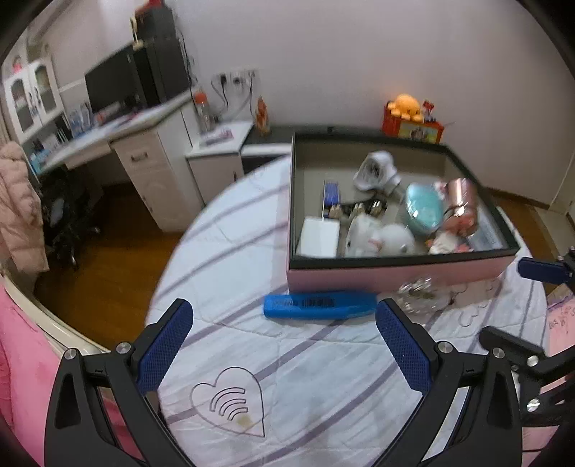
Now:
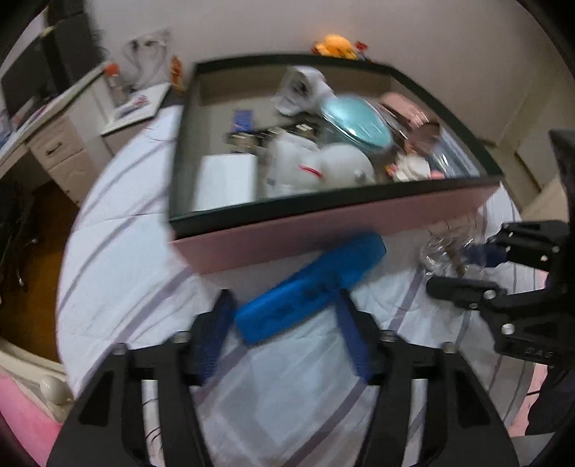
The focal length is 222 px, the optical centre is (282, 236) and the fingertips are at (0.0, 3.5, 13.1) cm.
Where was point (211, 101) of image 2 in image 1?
[305, 165]
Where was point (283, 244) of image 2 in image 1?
[348, 283]
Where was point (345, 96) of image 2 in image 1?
[408, 177]
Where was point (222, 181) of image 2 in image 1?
[317, 238]
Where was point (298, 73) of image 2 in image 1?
[375, 160]
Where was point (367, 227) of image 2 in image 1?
[404, 280]
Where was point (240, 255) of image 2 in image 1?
[323, 286]
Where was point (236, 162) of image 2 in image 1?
[328, 227]
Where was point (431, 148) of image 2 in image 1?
[464, 226]
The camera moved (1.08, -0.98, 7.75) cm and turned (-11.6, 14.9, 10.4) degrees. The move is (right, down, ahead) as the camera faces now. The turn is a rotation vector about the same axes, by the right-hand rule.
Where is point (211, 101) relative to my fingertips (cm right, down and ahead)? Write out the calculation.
Match in image 1: (305, 165)
Lens distortion: too large to triangulate
Depth by eye ≈ 21.5 cm
Right of the camera ≈ -8.3 cm
Down from the camera ≈ -15.8 cm
From the fingertips = (right, down, depth) − fingertips = (-8.3, -15.8, 21.5) − (0.0, 3.5, 13.1) = (-8.3, -19.3, 8.4) cm
Between the fingers? no
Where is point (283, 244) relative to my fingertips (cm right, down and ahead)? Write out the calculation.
Match in image 1: (348, 283)
Lens distortion: too large to triangulate
Depth by eye ≈ 11.8 cm
Right of the camera = (x − centre x) × depth / focal length = (283 − 282) × 11.8 / 222 = 0.1 cm
Down from the camera = (y − centre y) × depth / focal length = (244 − 236) × 11.8 / 222 = 0.4 cm
From the fingertips = (right, down, depth) − fingertips = (0.1, 0.4, 11.8) − (0.0, 3.5, 13.1) = (0.1, -3.1, -1.3) cm
Between the fingers? no
